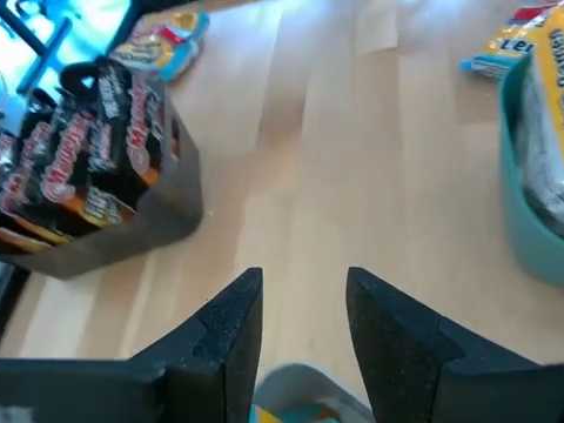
Question: Which lies at a shorter distance from the camera: the surface at (127, 264) or the grey tray at (141, 217)?
Answer: grey tray at (141, 217)

Question: The surface at (408, 341) is it farther from camera than the surface at (429, 158)? Return a boolean.
Answer: false

Question: depth of the surface at (20, 284)
Report lengths in inches. Number only.
Answer: 15.3

Question: distance from camera to the surface at (509, 290) in inches? Number only.
Answer: 10.1

